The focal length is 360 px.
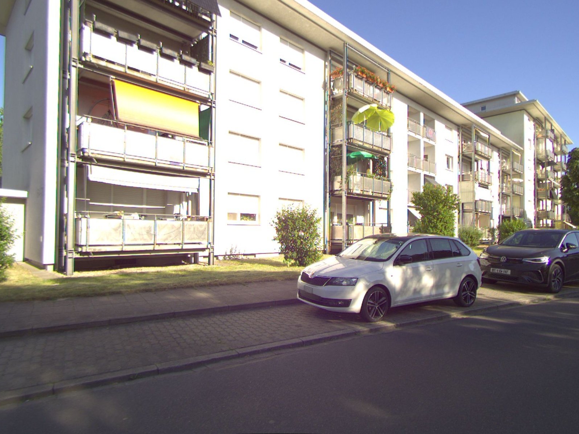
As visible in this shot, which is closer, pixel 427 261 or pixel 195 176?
pixel 427 261

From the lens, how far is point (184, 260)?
48.6 ft

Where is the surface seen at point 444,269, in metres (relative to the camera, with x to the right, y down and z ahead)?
(3.06, 1.01, 7.13)

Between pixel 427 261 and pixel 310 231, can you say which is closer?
pixel 427 261

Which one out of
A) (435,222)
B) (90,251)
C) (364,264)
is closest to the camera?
(364,264)

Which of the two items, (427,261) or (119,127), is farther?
(119,127)

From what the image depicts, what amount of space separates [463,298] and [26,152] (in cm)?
1525

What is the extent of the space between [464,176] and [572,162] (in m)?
9.97

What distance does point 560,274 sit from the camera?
9.61 m

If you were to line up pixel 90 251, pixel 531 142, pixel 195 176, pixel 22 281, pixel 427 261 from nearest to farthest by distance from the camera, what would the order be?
pixel 427 261 < pixel 22 281 < pixel 90 251 < pixel 195 176 < pixel 531 142

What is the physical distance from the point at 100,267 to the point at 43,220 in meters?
2.30

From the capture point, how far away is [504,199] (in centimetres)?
4958

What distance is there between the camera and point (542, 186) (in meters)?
51.2

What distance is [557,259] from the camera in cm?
956

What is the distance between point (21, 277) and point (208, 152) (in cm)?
705

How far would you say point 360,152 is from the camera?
2042 centimetres

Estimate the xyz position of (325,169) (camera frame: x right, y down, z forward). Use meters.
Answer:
(2.12, -2.69, 20.99)

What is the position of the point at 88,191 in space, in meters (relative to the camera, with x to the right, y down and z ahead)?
(-7.21, -0.89, 12.58)

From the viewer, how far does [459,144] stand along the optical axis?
36.4 m

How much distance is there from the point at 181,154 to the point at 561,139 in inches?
3019

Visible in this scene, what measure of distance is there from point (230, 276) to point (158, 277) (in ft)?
5.96

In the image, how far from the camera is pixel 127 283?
25.9ft

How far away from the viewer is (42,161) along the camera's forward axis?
36.7 ft
